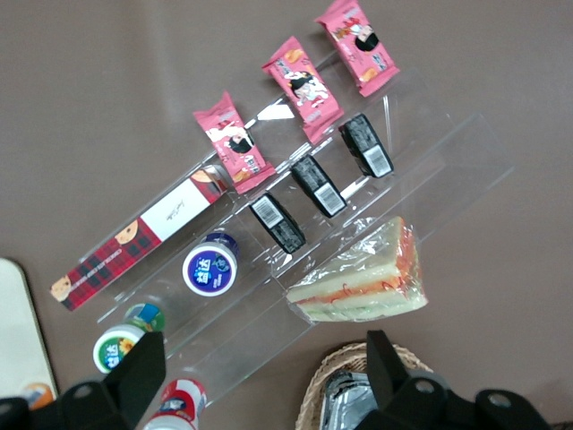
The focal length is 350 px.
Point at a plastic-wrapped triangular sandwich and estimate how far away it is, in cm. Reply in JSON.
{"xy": [363, 279], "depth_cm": 30.5}
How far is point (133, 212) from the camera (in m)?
0.51
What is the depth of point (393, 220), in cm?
37.5
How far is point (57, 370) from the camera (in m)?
0.54
